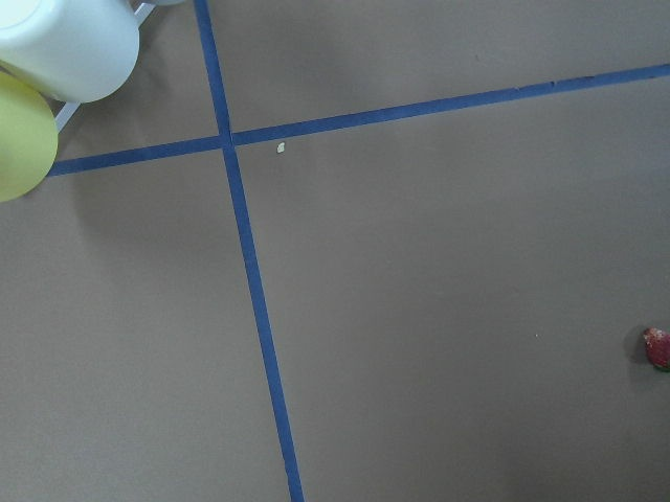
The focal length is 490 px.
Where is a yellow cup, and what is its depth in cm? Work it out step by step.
Pixel: (28, 133)
Opposite edges: (28, 87), (28, 190)
Apparent size = 190 - 87 = 103 px
Real size ~ 5.7 cm
Depth = focal length * real size / apparent size = 490 * 5.7 / 103 = 27.1 cm
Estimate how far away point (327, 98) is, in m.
0.38
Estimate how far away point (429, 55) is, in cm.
38.6
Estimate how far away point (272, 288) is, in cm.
38.0
